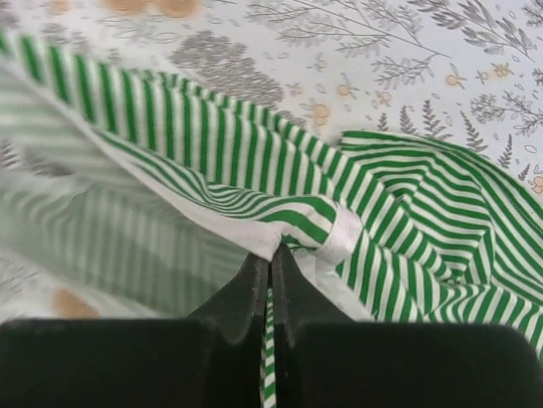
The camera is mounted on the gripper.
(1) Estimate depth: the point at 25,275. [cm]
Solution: I'd estimate 28.5cm.
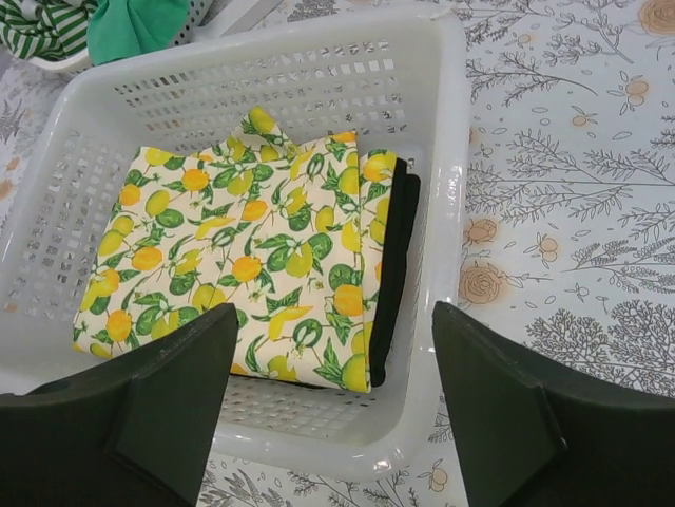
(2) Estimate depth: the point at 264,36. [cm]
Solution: I'd estimate 28.5cm.
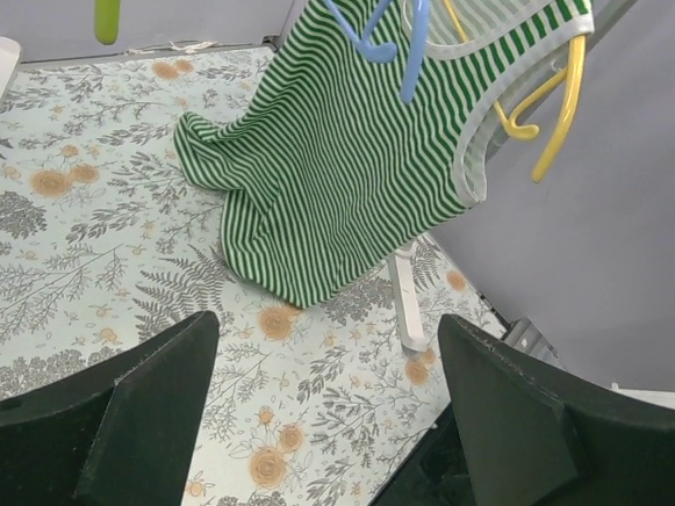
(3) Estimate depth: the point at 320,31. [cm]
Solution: I'd estimate 47.5cm.
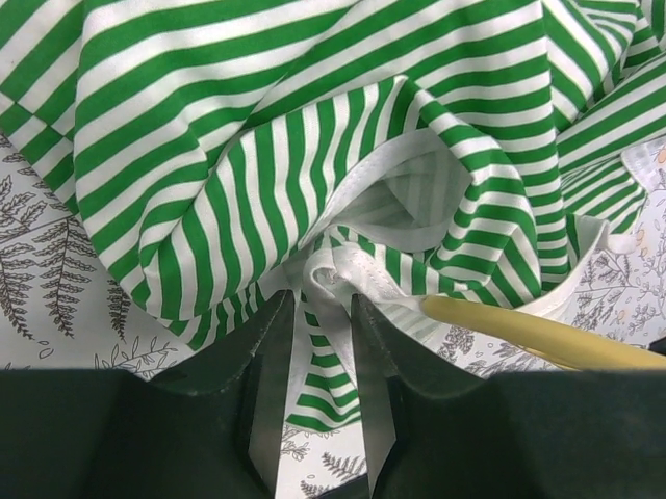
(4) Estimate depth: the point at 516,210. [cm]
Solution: I'd estimate 14.0cm.
